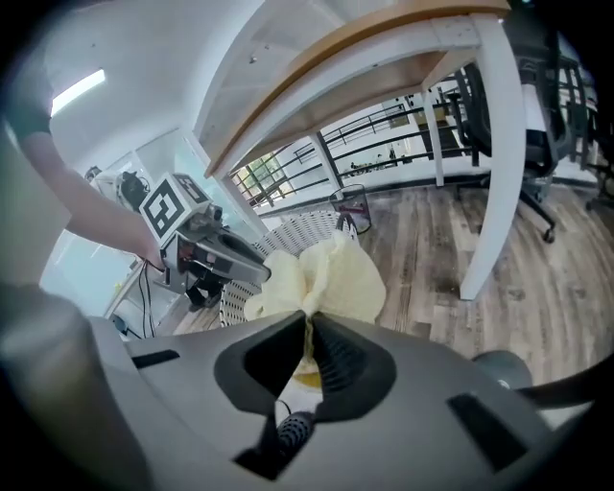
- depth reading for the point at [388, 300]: 53.1 centimeters
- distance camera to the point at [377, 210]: 102.2 centimeters
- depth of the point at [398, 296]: 51.8 centimeters
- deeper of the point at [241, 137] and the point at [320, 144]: the point at [320, 144]
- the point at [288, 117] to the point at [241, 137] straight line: 16.6 centimeters
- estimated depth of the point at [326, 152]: 121.9 centimeters
